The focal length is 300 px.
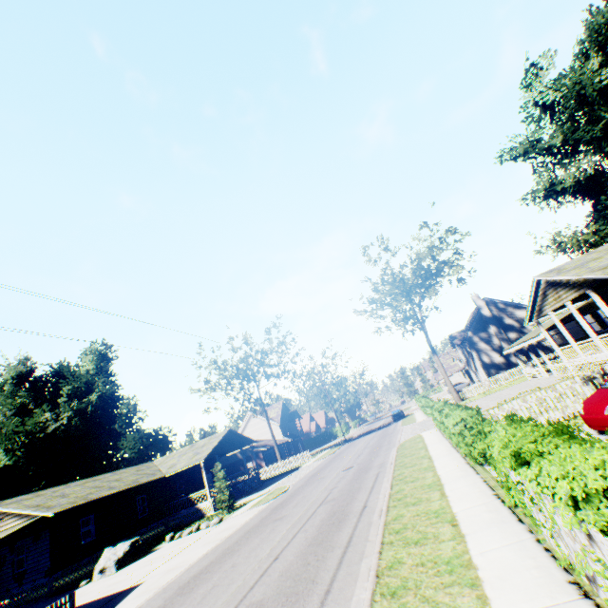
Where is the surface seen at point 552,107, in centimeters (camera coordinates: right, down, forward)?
(3670, -2898, 4491)

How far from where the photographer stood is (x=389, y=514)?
30.6 ft

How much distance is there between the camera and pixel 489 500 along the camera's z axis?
7.55 m

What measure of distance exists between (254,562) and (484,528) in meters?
7.74

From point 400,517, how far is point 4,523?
92.8 ft

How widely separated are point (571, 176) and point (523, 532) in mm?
55252

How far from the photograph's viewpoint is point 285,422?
63.0 metres

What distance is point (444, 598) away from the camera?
4812 mm

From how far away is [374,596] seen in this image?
5578 millimetres

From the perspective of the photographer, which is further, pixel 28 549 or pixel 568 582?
pixel 28 549

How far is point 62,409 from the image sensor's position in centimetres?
3912

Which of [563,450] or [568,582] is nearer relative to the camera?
[563,450]

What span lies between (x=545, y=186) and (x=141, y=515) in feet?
226

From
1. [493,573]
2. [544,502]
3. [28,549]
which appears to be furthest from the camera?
[28,549]

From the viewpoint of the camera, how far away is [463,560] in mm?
5555

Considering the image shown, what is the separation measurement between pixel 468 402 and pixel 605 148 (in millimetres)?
38970

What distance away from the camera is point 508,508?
6766mm

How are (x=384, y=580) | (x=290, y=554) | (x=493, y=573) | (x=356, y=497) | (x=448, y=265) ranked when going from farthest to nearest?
(x=448, y=265) → (x=356, y=497) → (x=290, y=554) → (x=384, y=580) → (x=493, y=573)

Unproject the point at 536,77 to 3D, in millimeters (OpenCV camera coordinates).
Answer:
(32162, -31373, 42094)

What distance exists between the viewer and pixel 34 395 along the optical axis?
41062mm

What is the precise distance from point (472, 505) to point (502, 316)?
4361 cm

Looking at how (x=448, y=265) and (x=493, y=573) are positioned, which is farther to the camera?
(x=448, y=265)

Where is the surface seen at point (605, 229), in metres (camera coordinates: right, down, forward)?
(43.22, -10.69, 43.56)
